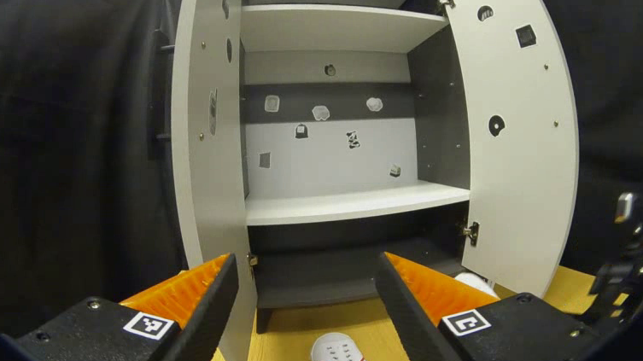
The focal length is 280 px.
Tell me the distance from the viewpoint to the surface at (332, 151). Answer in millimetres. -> 709 millimeters.
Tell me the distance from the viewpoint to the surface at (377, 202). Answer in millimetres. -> 526 millimeters.
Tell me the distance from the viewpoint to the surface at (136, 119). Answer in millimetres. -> 763 millimeters.
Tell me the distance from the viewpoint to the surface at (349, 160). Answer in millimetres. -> 720 millimeters.
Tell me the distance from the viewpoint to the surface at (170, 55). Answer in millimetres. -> 827 millimeters.
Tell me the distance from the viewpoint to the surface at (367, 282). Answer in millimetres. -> 510 millimeters.
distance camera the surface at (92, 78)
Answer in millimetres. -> 494 millimeters.
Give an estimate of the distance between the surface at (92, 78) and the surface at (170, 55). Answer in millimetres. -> 412 millimeters.
